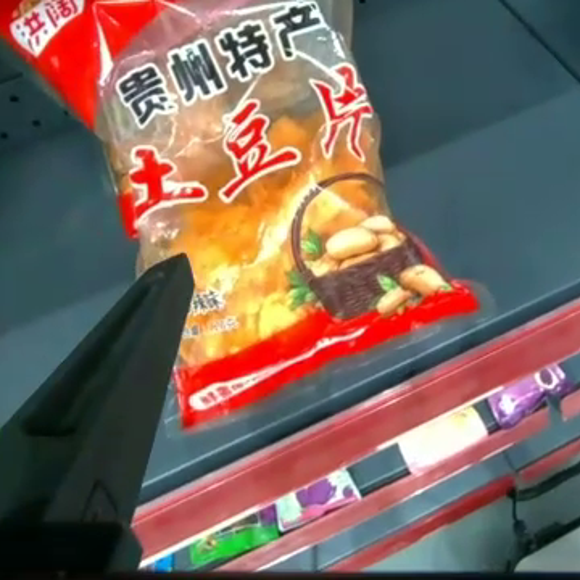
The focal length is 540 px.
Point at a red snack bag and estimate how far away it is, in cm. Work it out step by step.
Pixel: (211, 86)
Edges: (119, 207), (363, 87)
Apparent span = sqrt((363 - 119)^2 + (207 - 87)^2) = 272 px
True span ≈ 14.9 cm
Distance = focal length * true span / apparent span = 540 * 14.9 / 272 = 29.6 cm
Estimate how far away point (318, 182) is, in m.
0.27
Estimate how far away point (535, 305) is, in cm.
31.7
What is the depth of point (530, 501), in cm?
106.5
